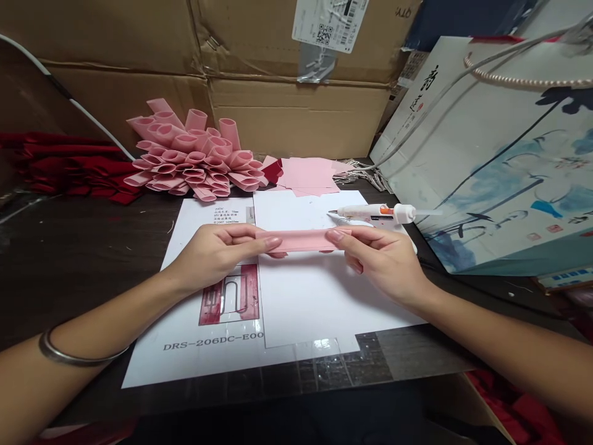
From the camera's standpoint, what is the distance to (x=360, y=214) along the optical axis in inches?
10.95

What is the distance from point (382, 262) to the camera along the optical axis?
0.18 metres

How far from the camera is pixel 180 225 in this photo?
290 millimetres

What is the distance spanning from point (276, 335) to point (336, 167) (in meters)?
0.39

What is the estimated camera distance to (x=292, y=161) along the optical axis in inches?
16.27

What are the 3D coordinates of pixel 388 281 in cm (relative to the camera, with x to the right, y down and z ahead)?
(8.3, 7.1, 18.2)

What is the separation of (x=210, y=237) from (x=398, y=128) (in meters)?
0.46

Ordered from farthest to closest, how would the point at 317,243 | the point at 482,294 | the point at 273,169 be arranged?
the point at 273,169 > the point at 482,294 > the point at 317,243

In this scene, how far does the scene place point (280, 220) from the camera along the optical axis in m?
0.31

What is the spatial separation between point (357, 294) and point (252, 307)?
0.12 m

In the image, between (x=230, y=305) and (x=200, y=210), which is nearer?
(x=230, y=305)

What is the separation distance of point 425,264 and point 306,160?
32.6cm

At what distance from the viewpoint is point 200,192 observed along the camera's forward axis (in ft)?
1.00

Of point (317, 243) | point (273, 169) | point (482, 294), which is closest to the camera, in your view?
point (317, 243)

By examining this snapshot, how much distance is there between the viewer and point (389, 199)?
0.40m

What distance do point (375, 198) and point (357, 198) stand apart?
0.04 metres

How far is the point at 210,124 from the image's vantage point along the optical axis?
331 mm

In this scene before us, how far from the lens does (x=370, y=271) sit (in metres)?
0.19

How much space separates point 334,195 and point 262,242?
22.8 cm

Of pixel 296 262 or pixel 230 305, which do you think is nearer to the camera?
pixel 230 305

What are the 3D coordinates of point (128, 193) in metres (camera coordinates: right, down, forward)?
(-0.268, -0.062, 0.307)

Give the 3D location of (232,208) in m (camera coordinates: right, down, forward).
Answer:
(-0.108, -0.032, 0.328)

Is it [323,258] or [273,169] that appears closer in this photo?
[323,258]
